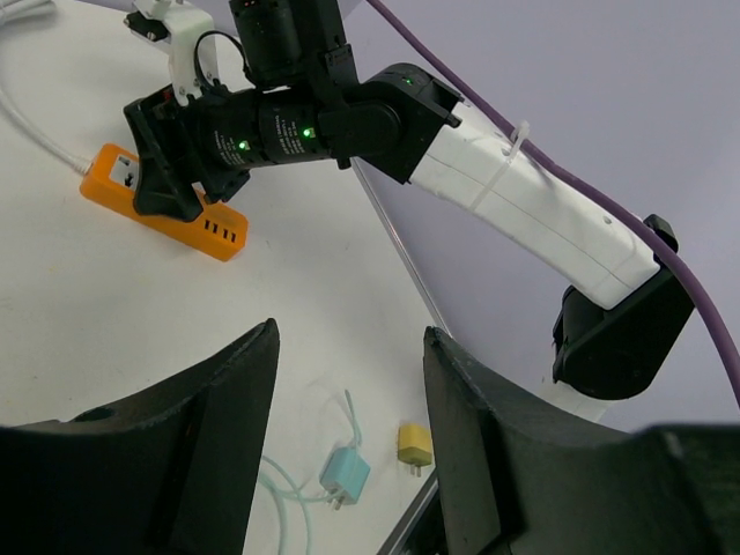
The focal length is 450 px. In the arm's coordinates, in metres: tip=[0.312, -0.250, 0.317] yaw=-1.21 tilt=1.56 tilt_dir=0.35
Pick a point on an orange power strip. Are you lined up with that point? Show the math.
Orange power strip: pixel (216, 234)
Spot straight below the gripper: (61, 488)
Offset right in the picture ~ 0.038 m
Offset up in the picture ~ 0.251 m
Picture right, in the arm's axes = (cos(yaw), sin(yaw)) = (cos(-1.21), sin(-1.21)) = (0.353, -0.936)
Picture up, in the arm's axes = (-sin(yaw), cos(yaw)) = (0.936, 0.353)
Move = offset right * picture right + offset up * picture up = 0.038 * (0.353, -0.936) + 0.251 * (0.936, 0.353) = (0.248, 0.053) m
New position = tip + move = (0.312, -0.250) + (0.248, 0.053) = (0.560, -0.197) m
Length of the move = sqrt(0.248**2 + 0.053**2) = 0.254 m
Lined up (within 0.02 m)? 0.254 >= 0.02, so no
